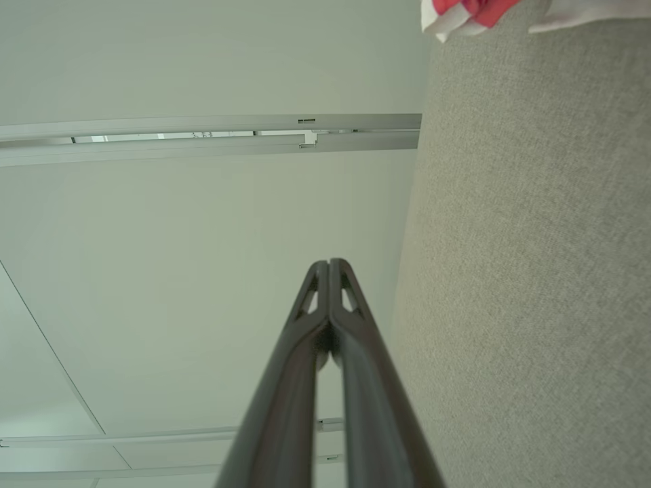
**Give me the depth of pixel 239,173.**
0.712 m

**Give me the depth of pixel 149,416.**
1.059 m

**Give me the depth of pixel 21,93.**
0.605 m

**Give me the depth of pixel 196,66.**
0.615 m

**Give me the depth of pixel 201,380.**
1.000 m

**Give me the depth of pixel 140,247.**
0.768 m

